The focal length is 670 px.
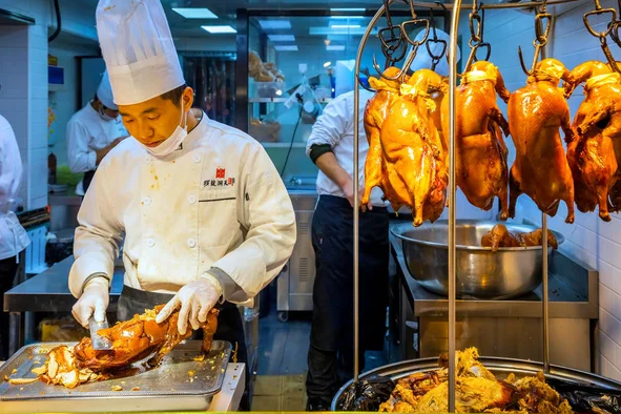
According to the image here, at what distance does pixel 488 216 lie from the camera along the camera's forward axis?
3.70 metres

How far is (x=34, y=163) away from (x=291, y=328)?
1605mm

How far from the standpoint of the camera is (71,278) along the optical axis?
1914 mm

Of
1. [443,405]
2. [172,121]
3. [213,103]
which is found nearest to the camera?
[443,405]

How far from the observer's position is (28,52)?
9.48 ft

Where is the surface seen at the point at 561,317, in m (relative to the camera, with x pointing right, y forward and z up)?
(0.91, 2.45, -0.40)

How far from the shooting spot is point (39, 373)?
1493mm

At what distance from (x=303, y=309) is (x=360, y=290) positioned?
1.63 ft

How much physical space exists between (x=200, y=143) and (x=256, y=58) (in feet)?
4.19

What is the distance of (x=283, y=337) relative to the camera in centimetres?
376

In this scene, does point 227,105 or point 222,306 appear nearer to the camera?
point 222,306

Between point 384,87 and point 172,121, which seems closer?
point 384,87

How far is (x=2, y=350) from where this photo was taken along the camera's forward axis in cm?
276

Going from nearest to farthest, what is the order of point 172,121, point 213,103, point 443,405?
point 443,405
point 172,121
point 213,103

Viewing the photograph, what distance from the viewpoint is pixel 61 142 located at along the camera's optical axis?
3.27 metres

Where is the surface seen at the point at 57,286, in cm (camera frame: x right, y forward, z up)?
(-94, 250, -29)

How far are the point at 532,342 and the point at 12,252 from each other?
7.08 feet

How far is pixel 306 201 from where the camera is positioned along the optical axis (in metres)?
3.49

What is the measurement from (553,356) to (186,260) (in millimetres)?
1394

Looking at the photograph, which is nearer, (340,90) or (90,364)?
(90,364)

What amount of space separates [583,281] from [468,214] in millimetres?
1203

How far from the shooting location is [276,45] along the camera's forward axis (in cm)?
344

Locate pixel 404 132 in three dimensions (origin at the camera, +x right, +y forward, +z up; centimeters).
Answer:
(20, 143, 16)
